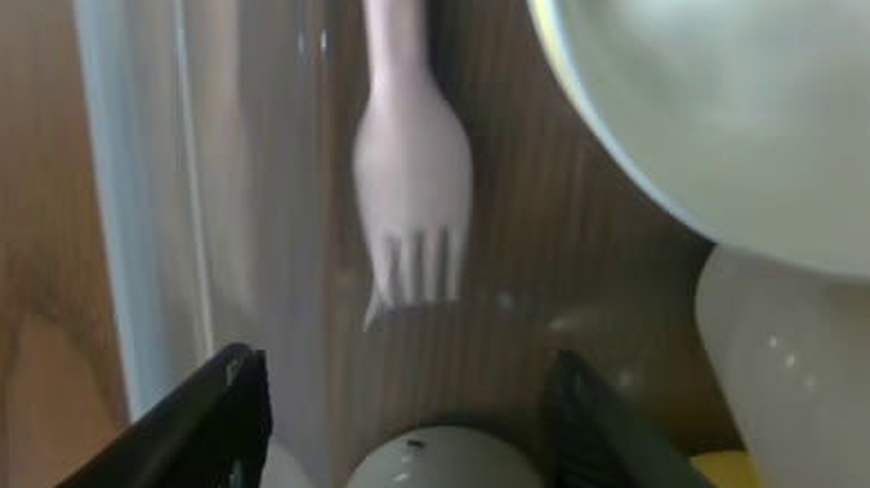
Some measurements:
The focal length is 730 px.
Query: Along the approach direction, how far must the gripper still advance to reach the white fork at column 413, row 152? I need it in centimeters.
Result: Estimated 9.1 cm.
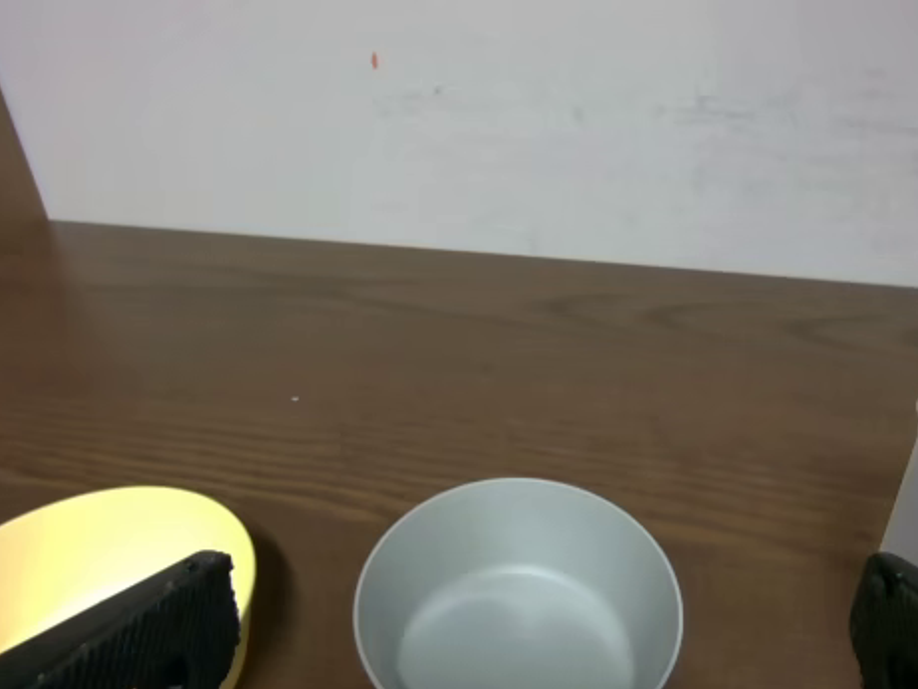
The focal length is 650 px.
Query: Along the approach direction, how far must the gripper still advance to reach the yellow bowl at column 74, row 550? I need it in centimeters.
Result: Estimated 13.4 cm.
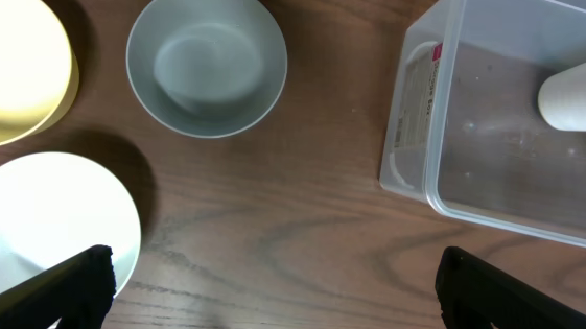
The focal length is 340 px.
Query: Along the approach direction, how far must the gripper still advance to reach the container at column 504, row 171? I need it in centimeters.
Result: Estimated 22.2 cm.
